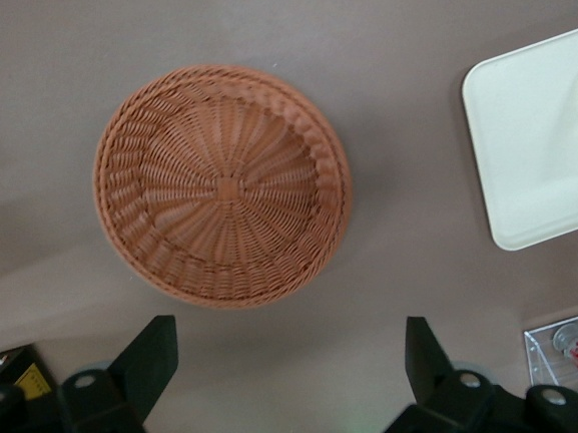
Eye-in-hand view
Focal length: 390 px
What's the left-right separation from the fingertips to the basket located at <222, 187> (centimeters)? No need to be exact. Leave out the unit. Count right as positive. -11
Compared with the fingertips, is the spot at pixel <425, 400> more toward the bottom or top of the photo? bottom
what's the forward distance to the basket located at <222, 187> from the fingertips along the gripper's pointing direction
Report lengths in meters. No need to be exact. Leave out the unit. 0.33
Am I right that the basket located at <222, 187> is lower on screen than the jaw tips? no
